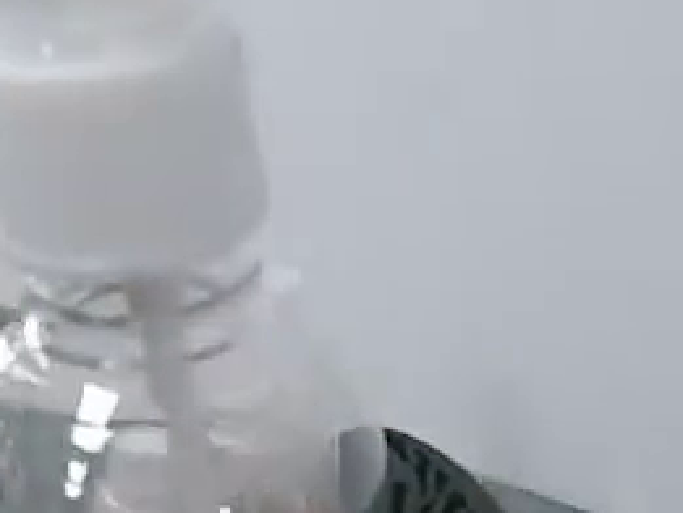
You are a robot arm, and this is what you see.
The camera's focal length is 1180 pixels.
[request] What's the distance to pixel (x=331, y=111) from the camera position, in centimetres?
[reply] around 52.7 cm
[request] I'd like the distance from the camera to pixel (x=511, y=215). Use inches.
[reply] around 19.8 in
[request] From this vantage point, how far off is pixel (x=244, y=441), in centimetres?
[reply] around 10.5 cm
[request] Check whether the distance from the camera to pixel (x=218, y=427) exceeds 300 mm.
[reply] no
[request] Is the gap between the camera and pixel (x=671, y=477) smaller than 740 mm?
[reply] yes
